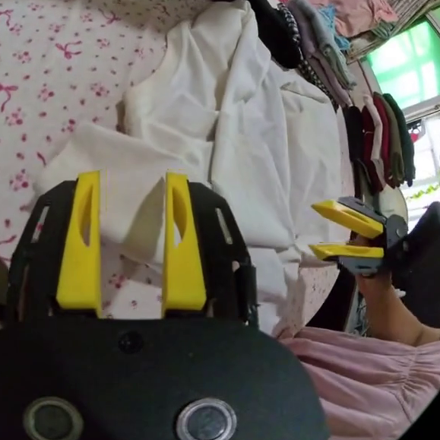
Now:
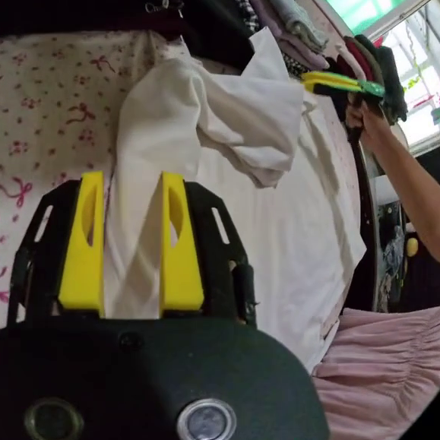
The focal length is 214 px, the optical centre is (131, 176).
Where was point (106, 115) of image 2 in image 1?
[176, 19]
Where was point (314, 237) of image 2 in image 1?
[306, 202]
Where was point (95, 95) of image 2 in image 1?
[173, 8]
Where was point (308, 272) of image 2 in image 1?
[297, 227]
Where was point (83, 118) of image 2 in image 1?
[163, 12]
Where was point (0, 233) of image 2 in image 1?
[88, 27]
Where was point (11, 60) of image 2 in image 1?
out of view
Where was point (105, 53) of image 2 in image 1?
out of view
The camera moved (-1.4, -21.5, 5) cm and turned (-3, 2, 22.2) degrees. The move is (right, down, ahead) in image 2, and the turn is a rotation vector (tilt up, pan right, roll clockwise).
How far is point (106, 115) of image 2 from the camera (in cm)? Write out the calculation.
Same point in image 1: (176, 19)
Lens distortion: too large to triangulate
Depth by eye ≈ 23.4 cm
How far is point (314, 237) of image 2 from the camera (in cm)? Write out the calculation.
Same point in image 1: (306, 202)
Lens distortion: too large to triangulate
Depth by eye ≈ 30.8 cm
